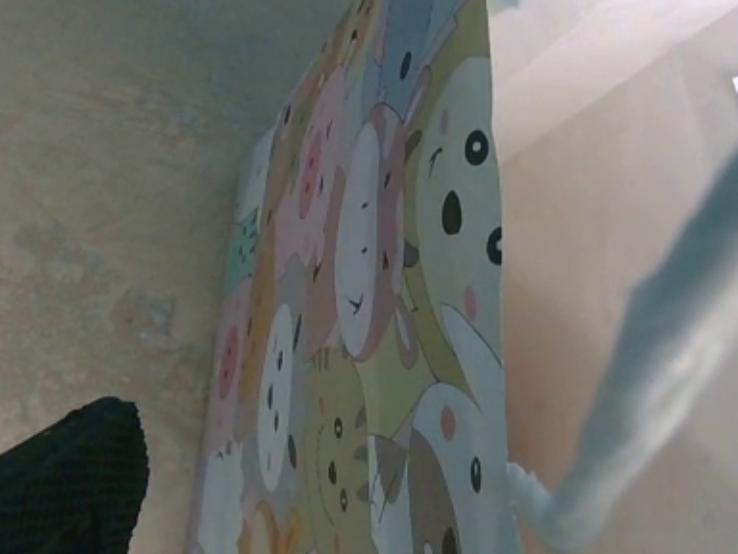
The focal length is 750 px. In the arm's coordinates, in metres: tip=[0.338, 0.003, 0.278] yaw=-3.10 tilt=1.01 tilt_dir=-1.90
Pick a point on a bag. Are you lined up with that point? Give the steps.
Bag: at (352, 510)
Where the gripper would land, going straight down: (159, 493)
Offset right in the picture ~ 0.008 m
Offset up in the picture ~ -0.008 m
Picture right, in the arm's axes = (cos(yaw), sin(yaw)) = (cos(-3.10), sin(-3.10)) = (-0.999, -0.042)
Picture up, in the arm's axes = (-sin(yaw), cos(yaw)) = (0.042, -0.999)
Move = offset right * picture right + offset up * picture up = 0.008 * (-0.999, -0.042) + (-0.008) * (0.042, -0.999) = (-0.008, 0.008) m
Goal = tip + move = (0.338, 0.003) + (-0.008, 0.008) = (0.330, 0.011) m
Distance to move = sqrt((-0.008)**2 + 0.008**2) = 0.011 m
Lined up (within 0.02 m)? 0.011 < 0.02, so yes
